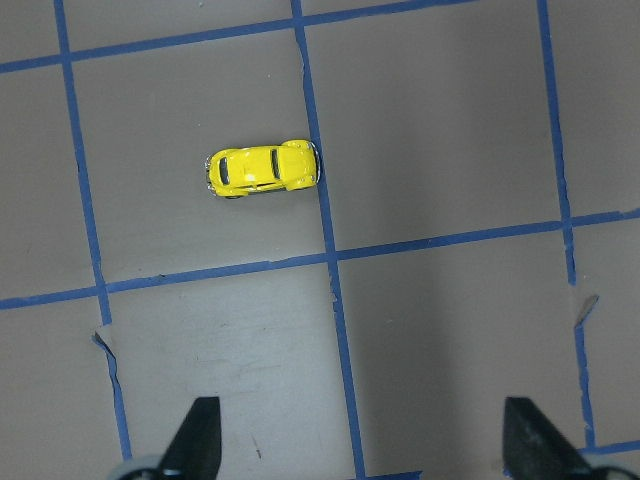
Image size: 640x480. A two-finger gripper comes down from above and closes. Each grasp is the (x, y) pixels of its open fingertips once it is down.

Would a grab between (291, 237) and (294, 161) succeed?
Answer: No

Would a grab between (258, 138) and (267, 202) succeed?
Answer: Yes

